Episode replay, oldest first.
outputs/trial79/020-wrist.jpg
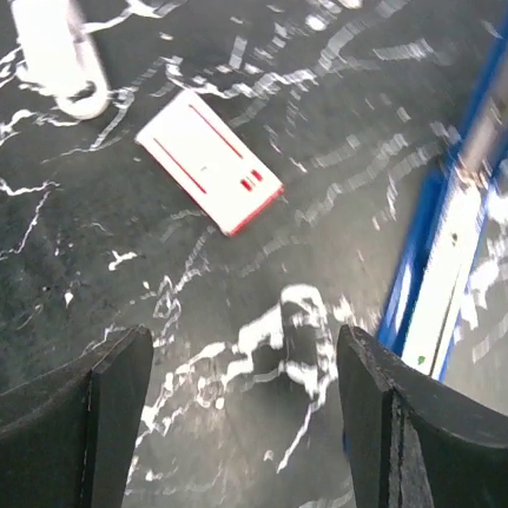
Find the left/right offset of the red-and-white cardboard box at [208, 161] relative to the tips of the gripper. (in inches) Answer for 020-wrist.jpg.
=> 0.8 in left
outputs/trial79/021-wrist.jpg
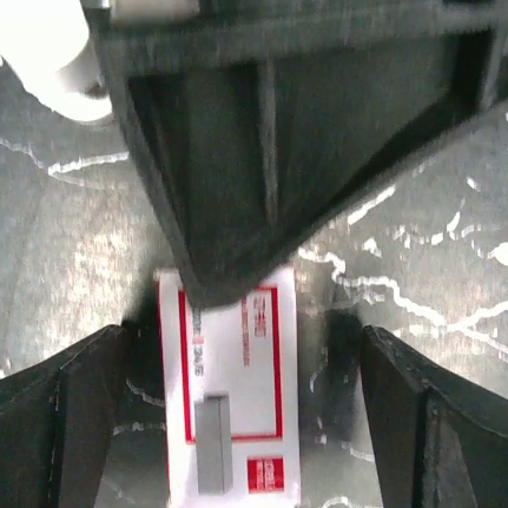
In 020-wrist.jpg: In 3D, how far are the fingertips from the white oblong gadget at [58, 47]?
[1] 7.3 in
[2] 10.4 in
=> 1
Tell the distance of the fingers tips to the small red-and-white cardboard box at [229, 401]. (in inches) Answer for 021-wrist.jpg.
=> 0.7 in
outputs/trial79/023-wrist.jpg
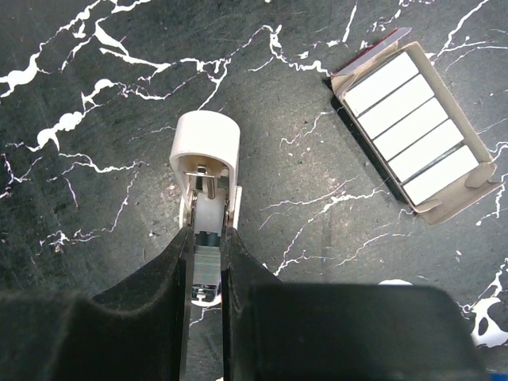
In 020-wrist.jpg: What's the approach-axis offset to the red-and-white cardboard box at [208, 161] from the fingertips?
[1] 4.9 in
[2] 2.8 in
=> 1
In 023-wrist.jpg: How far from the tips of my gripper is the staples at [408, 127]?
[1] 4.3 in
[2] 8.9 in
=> 1
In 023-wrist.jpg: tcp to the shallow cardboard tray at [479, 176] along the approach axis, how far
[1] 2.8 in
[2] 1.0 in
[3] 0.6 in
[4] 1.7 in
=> 2
